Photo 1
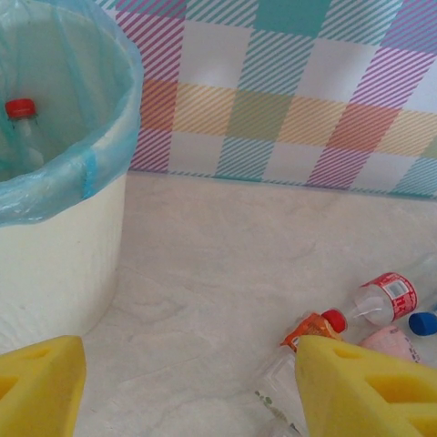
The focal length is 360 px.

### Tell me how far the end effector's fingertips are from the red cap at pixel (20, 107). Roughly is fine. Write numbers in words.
thirty-eight centimetres

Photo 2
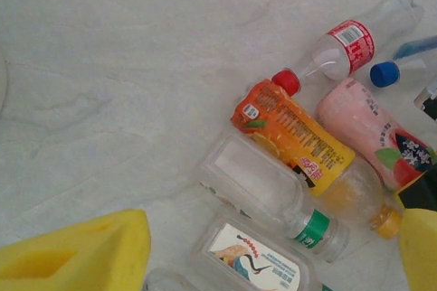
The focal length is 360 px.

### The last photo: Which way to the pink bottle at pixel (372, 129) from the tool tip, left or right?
right

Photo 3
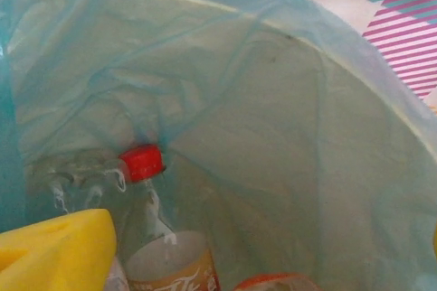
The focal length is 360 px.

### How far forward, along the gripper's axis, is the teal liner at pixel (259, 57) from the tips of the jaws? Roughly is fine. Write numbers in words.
ten centimetres

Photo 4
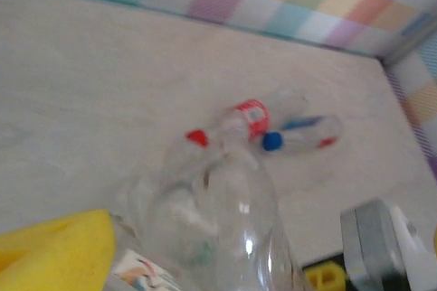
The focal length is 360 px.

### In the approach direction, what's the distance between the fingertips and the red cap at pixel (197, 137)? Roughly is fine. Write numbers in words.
thirty-four centimetres

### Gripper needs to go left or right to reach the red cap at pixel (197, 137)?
left

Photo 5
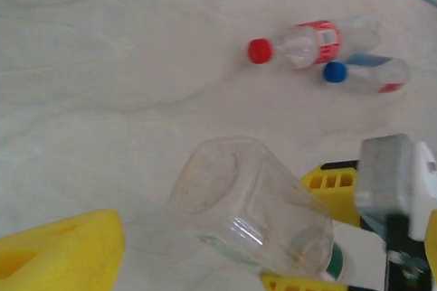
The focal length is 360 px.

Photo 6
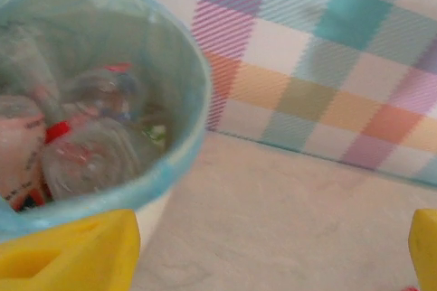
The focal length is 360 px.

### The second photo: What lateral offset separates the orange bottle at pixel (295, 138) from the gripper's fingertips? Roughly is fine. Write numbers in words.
right by two centimetres

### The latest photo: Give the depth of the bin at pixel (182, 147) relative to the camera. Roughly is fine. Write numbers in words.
twenty-seven centimetres

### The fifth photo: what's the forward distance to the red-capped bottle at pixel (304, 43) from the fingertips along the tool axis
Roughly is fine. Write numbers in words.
thirty-six centimetres

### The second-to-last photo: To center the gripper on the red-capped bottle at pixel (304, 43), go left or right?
right

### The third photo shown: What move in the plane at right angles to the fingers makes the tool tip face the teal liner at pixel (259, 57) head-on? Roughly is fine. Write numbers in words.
left by one centimetre, then up by one centimetre

